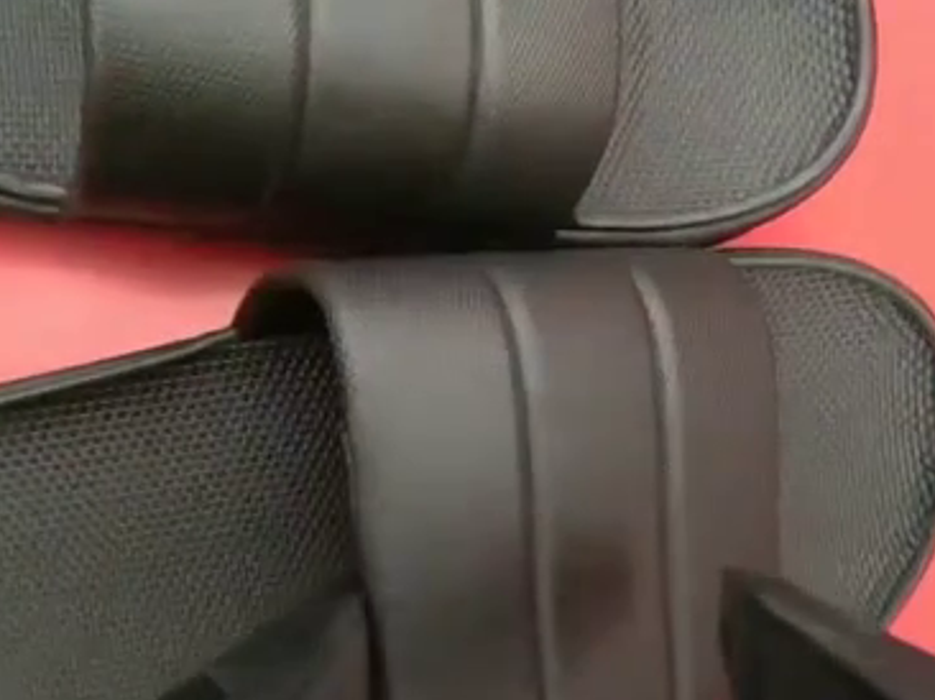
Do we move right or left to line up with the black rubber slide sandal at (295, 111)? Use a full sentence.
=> From the hand's current position, the black rubber slide sandal at (295, 111) is to the left.
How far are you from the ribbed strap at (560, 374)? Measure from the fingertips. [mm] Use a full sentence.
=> The distance separating the ribbed strap at (560, 374) from the fingertips is 30mm.
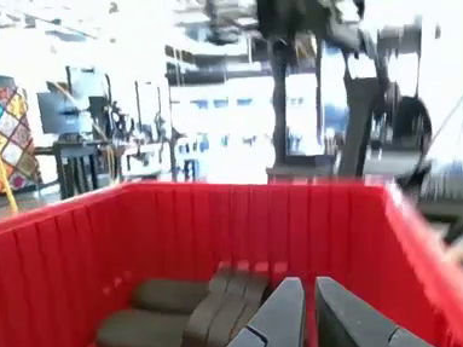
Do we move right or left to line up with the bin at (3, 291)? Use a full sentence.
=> From the hand's current position, the bin at (3, 291) is to the left.
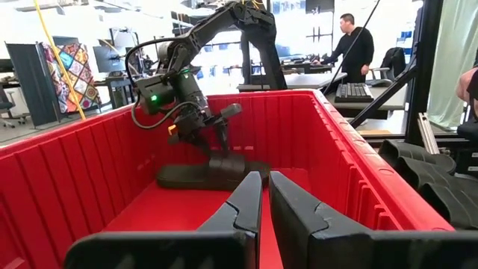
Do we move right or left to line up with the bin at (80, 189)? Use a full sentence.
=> From the hand's current position, the bin at (80, 189) is to the left.
